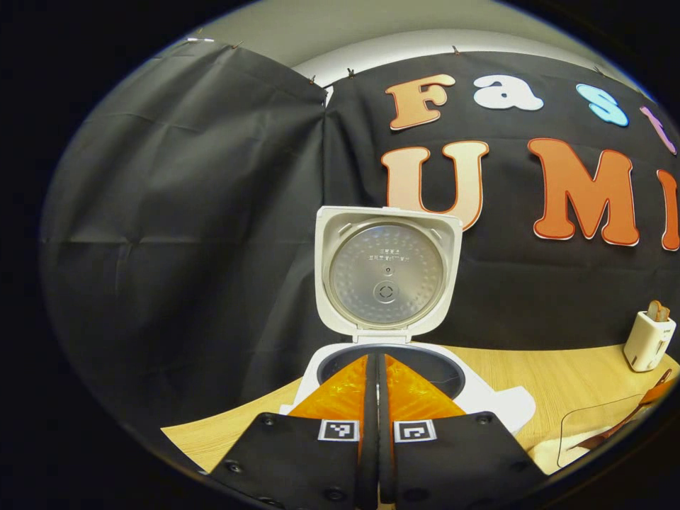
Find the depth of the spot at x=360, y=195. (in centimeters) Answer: 84.0
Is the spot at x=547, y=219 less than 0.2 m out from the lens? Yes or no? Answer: No.
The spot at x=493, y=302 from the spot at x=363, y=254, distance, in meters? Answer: 0.408
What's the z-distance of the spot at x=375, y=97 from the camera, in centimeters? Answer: 76.0
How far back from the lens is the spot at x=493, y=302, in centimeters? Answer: 48.3
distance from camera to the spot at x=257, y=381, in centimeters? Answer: 61.7
